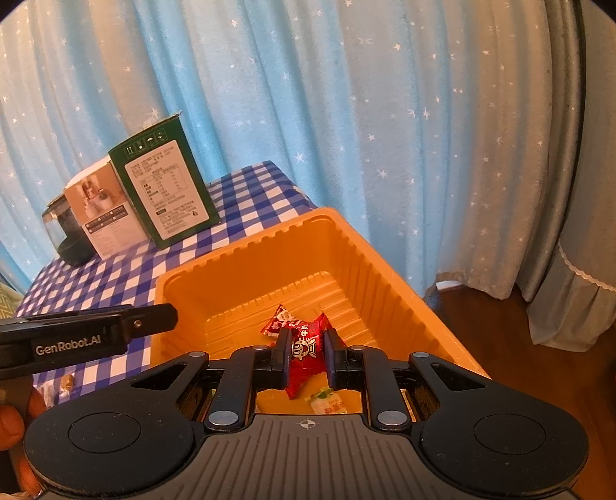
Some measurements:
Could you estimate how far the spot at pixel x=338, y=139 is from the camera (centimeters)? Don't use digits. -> seventy-one centimetres
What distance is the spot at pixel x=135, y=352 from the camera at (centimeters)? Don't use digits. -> thirty centimetres
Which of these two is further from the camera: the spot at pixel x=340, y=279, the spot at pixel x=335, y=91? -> the spot at pixel x=335, y=91
